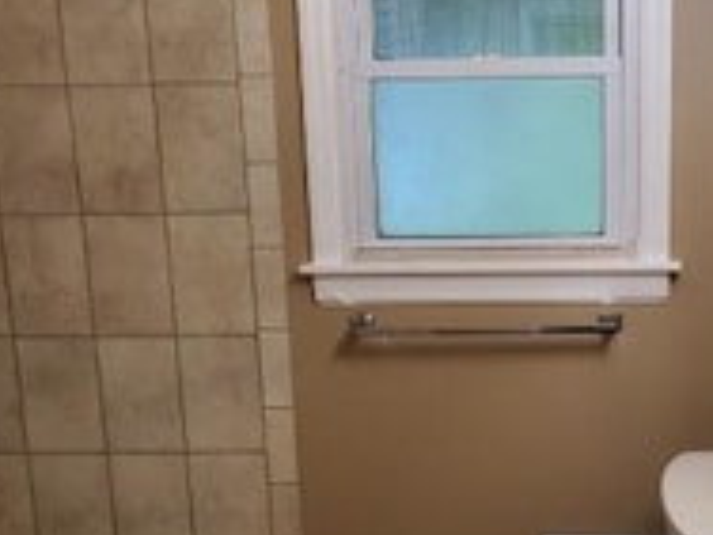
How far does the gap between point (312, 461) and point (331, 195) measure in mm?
678

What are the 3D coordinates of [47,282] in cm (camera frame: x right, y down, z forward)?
(-72, 4, 238)

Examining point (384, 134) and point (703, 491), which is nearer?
point (703, 491)

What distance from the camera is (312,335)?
226 centimetres

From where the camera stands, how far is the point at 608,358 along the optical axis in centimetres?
211

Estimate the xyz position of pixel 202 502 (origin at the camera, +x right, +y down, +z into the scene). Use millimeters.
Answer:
(-362, 607, 2409)

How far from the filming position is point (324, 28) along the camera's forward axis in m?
2.10

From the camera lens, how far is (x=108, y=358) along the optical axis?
2.39 m

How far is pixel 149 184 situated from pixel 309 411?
67 cm

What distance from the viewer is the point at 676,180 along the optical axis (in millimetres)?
2007

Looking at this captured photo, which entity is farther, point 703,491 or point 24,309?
point 24,309

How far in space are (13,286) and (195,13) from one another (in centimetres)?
82

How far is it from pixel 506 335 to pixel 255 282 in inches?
24.5

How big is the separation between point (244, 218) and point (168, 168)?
0.69ft

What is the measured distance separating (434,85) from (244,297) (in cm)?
69

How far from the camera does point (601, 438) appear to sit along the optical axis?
7.02 feet

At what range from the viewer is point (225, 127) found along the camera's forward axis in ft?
7.23

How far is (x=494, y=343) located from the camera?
2166 millimetres

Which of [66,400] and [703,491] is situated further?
[66,400]

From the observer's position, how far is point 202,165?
223cm

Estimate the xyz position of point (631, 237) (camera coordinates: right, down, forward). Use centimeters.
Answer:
(68, -7, 208)
